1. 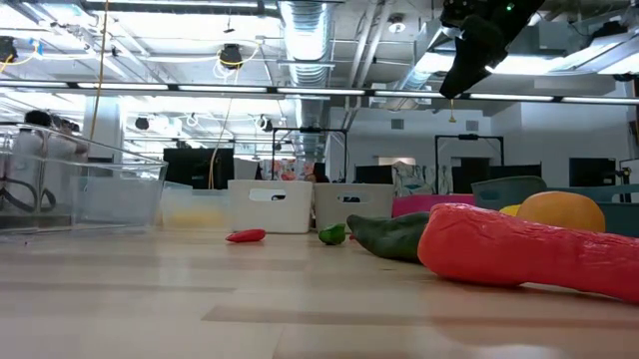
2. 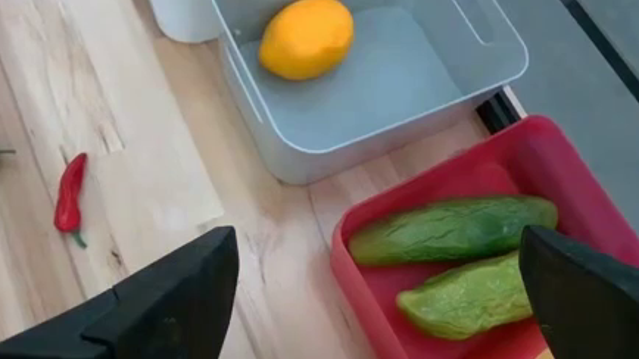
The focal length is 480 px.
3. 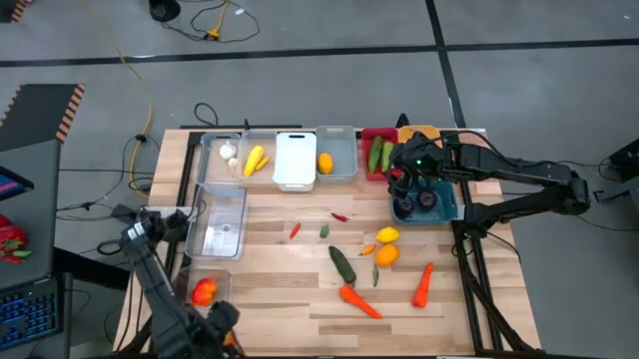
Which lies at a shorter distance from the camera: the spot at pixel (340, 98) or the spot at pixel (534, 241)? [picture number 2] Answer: The spot at pixel (534, 241)
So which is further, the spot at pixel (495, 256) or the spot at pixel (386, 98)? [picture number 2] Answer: The spot at pixel (386, 98)
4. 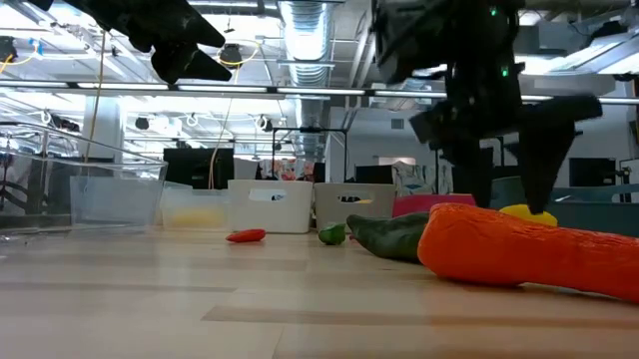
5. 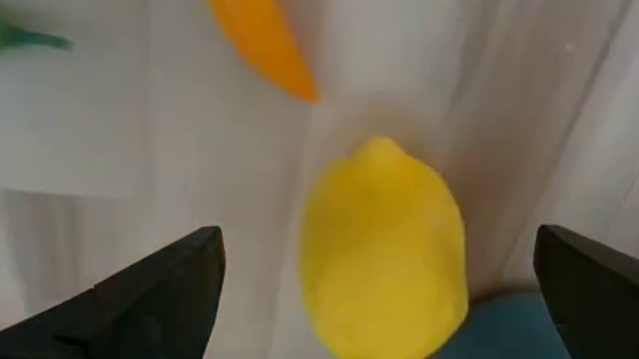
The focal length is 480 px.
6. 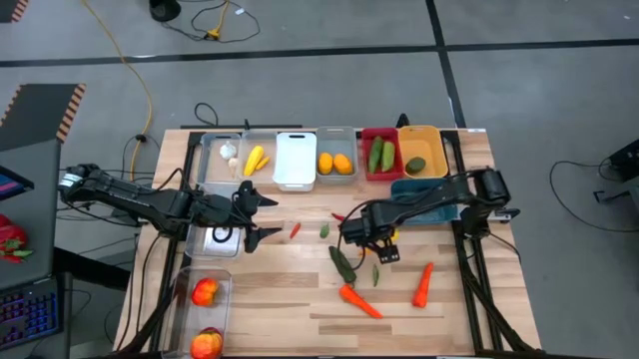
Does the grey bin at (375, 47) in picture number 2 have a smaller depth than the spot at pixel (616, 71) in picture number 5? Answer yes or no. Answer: No
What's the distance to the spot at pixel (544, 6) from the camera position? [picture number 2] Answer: 170.9 cm
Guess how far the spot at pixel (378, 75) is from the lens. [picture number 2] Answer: 39.5 cm
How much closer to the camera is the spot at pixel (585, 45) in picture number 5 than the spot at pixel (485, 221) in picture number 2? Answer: 19.7 cm
